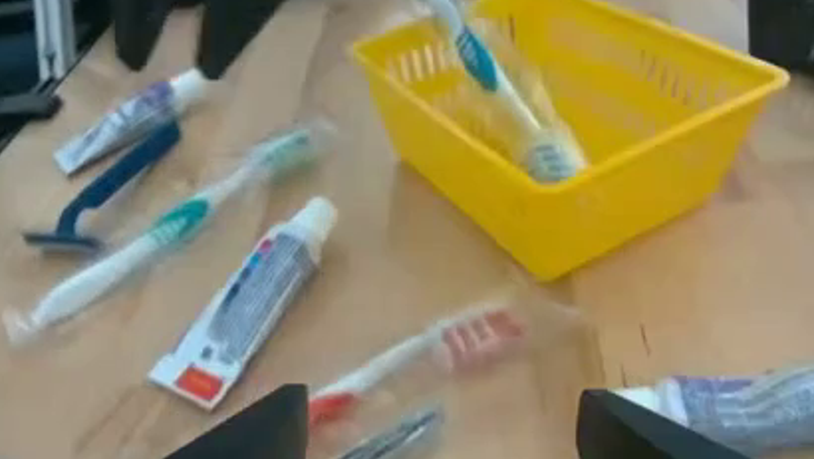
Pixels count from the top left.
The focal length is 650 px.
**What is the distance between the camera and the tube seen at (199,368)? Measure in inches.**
9.8 in

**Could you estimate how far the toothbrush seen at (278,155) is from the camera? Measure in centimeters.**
33.3 cm

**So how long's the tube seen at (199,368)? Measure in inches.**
4.0 in

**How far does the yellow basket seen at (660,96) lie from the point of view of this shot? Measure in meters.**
0.281 m

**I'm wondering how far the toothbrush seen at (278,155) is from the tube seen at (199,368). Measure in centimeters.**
13.3 cm

